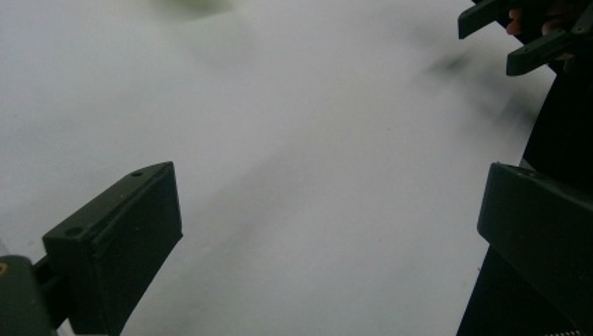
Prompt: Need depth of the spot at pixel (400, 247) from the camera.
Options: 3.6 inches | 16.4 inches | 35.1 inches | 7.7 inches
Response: 7.7 inches

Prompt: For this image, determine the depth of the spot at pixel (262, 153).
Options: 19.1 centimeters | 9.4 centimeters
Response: 19.1 centimeters

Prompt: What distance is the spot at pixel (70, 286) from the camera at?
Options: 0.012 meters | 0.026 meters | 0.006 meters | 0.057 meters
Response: 0.057 meters

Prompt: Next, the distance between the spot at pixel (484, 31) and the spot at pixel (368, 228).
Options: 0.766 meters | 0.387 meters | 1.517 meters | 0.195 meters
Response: 0.387 meters

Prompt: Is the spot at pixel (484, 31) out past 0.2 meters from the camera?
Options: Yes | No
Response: Yes

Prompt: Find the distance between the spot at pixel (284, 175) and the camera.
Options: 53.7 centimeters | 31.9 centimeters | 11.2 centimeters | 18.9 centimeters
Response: 18.9 centimeters

